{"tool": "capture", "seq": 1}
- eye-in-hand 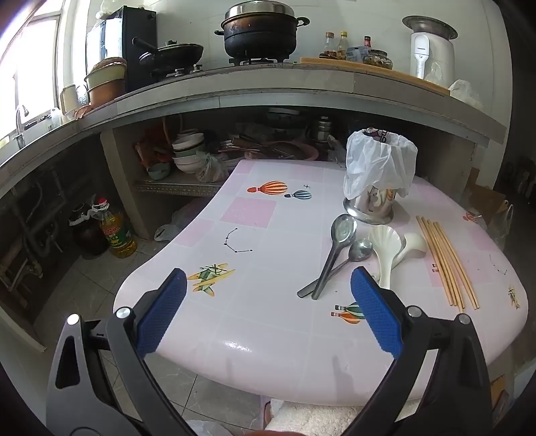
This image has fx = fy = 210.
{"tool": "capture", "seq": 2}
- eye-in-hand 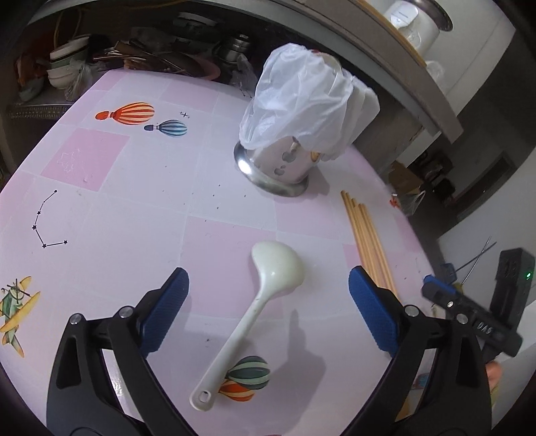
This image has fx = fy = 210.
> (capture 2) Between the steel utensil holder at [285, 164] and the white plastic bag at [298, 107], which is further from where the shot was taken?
My answer is the steel utensil holder.
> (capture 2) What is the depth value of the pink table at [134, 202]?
170 millimetres from the camera.
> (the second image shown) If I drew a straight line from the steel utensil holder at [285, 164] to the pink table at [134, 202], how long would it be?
Roughly 172 millimetres in a straight line.
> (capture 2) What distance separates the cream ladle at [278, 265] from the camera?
Around 178 millimetres.
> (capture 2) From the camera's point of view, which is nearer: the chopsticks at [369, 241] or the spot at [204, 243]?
The spot at [204, 243], by the look of it.
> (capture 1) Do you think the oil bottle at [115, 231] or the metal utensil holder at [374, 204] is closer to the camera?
Closer: the metal utensil holder
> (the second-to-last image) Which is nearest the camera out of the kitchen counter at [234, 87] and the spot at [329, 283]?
Going with the spot at [329, 283].
